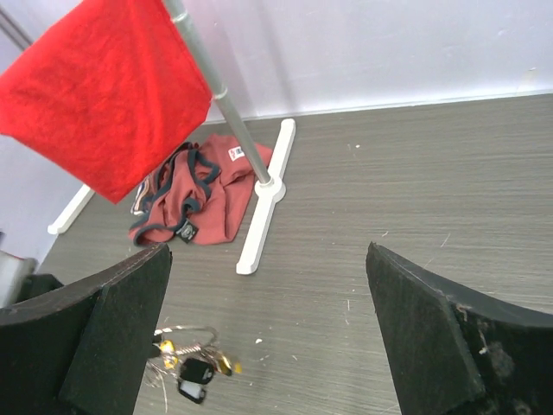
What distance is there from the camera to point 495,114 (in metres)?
0.632

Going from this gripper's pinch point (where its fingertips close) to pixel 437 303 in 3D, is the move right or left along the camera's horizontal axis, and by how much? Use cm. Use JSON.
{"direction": "right", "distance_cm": 4.4}

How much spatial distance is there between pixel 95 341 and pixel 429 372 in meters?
0.089

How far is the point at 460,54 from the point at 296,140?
35.0cm

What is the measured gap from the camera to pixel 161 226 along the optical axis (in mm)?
686

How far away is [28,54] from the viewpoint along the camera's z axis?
0.449m

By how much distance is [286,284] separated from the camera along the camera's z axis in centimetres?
57.8

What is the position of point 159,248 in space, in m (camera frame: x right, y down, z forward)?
(-0.045, 0.015, 0.137)

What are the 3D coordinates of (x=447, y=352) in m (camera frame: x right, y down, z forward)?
(0.042, 0.034, 0.081)

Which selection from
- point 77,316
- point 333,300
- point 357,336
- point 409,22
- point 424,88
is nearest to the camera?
point 77,316

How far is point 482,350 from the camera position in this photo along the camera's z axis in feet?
0.221

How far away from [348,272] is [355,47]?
0.433 m

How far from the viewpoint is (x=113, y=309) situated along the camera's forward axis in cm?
9.7

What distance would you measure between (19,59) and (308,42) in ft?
1.586

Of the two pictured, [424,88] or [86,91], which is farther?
[424,88]

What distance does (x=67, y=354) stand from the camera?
0.076m

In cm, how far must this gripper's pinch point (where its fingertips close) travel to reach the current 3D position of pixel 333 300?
42.0

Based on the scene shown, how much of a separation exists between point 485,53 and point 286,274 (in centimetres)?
53.8

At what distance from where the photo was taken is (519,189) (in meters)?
0.541

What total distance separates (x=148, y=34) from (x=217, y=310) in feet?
1.522

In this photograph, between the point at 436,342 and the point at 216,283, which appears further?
the point at 216,283

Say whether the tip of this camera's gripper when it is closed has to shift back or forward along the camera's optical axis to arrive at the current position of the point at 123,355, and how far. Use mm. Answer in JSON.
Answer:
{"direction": "back", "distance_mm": 46}

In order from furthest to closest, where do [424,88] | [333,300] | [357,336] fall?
[424,88]
[333,300]
[357,336]

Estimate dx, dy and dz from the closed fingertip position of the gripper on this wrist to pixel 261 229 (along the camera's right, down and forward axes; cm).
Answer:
(-1.7, 1.6, 48.1)

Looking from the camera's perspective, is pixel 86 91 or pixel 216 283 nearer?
pixel 86 91

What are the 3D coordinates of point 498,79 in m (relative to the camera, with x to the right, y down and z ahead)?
(0.434, -0.254, 0.644)

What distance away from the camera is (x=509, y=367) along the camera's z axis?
2.38 inches
